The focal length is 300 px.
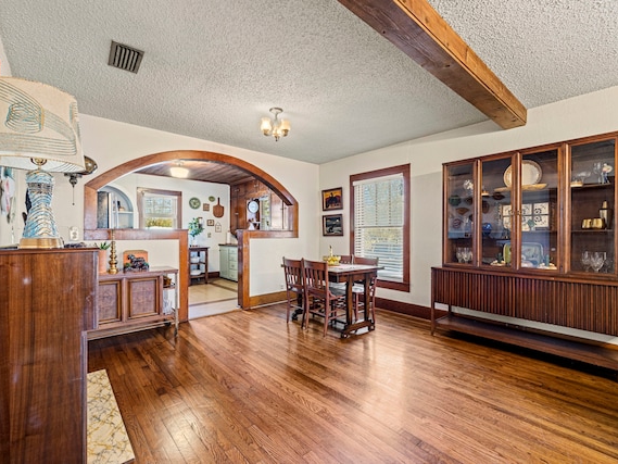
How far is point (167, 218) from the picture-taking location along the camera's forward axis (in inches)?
281

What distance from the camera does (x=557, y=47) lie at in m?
2.19

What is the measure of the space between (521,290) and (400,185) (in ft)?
7.12

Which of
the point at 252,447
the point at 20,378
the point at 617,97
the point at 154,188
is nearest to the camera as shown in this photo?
the point at 20,378

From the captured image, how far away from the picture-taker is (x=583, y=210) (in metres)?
2.87

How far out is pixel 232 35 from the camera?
203 cm

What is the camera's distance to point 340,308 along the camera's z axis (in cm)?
377

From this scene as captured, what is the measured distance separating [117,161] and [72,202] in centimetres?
69

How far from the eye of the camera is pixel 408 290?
4.40 m

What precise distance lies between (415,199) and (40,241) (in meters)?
4.10

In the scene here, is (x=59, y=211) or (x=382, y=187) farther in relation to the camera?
(x=382, y=187)

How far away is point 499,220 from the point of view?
10.8 ft

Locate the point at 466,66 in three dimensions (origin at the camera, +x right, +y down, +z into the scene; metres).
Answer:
(1.10, -1.15, 2.11)

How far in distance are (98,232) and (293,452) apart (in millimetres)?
3253

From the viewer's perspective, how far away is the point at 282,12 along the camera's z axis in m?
1.81

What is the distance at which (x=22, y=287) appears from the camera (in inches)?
49.2

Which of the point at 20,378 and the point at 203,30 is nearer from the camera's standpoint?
the point at 20,378

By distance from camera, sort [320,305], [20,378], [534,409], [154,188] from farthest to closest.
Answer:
1. [154,188]
2. [320,305]
3. [534,409]
4. [20,378]

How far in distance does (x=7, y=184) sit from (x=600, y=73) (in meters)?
4.74

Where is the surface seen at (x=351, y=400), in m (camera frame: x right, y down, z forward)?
(0.31, 1.23, 2.19)

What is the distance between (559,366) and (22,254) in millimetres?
3982

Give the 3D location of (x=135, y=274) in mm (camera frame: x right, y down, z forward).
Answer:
(-1927, 470, 3268)

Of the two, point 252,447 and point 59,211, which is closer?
point 252,447
